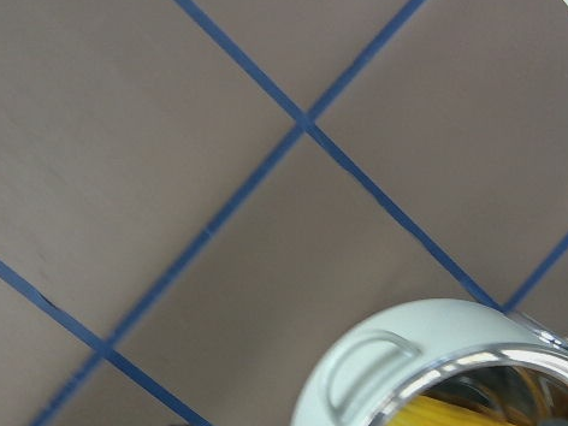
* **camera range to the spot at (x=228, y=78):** 43 cm
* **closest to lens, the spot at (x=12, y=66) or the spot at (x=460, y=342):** the spot at (x=460, y=342)
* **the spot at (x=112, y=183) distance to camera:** 42 cm
